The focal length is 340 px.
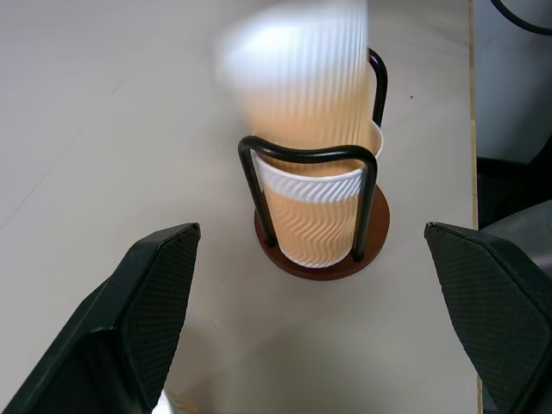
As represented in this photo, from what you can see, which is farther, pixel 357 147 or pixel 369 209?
pixel 369 209

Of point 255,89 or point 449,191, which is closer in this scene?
point 255,89

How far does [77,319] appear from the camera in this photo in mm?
61

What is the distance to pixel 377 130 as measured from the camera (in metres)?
0.18

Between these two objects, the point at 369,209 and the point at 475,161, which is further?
the point at 475,161

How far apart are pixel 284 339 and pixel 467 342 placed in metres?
0.16

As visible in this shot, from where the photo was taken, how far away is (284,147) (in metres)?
0.15

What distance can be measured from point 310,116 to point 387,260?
14.4 cm

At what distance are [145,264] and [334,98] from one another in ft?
0.34

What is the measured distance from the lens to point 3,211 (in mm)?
315

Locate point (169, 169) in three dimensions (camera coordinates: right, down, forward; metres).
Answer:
(-0.099, -0.036, 0.317)

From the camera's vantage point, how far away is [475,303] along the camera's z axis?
3.05 inches

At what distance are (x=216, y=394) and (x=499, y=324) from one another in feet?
0.62

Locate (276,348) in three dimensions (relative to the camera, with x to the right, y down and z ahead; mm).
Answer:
(0, 92, 222)

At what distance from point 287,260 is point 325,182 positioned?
0.332 ft

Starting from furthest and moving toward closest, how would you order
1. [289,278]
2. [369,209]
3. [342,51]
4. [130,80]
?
1. [130,80]
2. [289,278]
3. [369,209]
4. [342,51]

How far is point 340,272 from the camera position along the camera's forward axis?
24.0 centimetres

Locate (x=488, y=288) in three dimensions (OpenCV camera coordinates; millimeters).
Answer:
(46, 17, 73)

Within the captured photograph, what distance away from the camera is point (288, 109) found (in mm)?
143

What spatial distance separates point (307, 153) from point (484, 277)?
9.0 cm

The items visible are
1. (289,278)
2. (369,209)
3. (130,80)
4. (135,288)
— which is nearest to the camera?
(135,288)

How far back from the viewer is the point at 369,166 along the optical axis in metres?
0.15

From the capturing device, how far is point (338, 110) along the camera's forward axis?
0.477 feet
